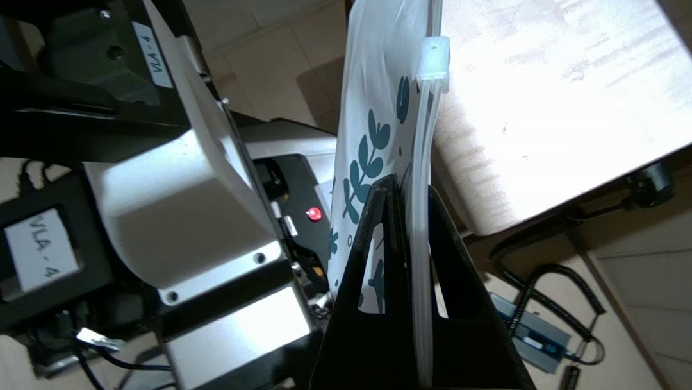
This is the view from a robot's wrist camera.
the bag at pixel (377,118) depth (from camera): 151mm.
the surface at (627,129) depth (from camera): 301mm.
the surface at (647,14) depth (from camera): 321mm.
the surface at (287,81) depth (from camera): 1203mm.
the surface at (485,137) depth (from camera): 302mm.
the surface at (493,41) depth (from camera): 324mm.
